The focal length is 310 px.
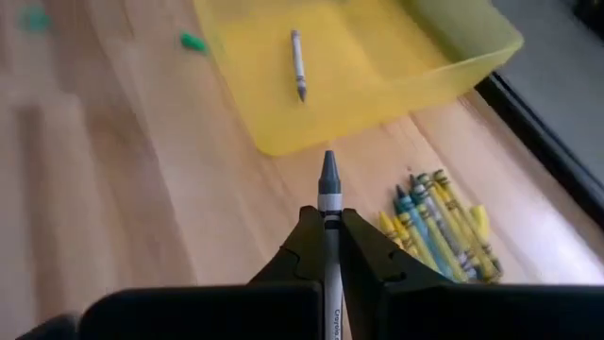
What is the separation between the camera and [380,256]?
2.75 inches

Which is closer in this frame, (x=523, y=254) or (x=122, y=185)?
(x=122, y=185)

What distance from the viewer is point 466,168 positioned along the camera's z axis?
0.277 m

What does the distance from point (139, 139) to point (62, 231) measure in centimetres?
8.2

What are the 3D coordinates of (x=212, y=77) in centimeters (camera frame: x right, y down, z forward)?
(-8.8, -8.5, 28.3)

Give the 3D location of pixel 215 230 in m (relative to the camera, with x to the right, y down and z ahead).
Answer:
(-0.066, 0.043, 0.218)

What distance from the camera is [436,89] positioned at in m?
0.274

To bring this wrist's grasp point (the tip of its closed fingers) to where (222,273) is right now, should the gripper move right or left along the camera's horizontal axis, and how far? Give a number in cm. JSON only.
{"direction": "left", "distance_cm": 6.8}

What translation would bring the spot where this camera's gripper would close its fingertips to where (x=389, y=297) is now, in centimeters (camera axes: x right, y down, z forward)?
(0.4, 0.5, -5.3)

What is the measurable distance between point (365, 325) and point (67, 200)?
0.230 meters

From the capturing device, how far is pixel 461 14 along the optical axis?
0.308 metres

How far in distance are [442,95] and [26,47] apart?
380 mm

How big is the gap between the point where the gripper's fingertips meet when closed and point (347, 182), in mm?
144

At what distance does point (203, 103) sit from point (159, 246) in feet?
0.415

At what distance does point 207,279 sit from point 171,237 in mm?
39

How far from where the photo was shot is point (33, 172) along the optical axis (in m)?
0.217

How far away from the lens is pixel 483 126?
0.305 metres

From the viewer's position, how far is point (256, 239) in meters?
0.219

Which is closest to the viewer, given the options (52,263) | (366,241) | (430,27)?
(366,241)

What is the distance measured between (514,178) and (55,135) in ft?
1.275

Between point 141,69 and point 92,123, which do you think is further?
point 141,69

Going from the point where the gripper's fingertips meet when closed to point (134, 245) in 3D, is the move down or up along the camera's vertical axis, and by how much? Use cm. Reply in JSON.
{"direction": "down", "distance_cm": 3.2}

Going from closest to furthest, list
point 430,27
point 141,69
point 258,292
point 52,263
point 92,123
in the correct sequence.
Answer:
1. point 258,292
2. point 52,263
3. point 92,123
4. point 141,69
5. point 430,27

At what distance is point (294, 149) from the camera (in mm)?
257

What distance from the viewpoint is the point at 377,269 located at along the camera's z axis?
64 mm

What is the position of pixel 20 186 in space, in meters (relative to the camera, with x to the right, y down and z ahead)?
(-0.201, 0.011, 0.211)

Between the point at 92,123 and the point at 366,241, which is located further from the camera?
the point at 92,123
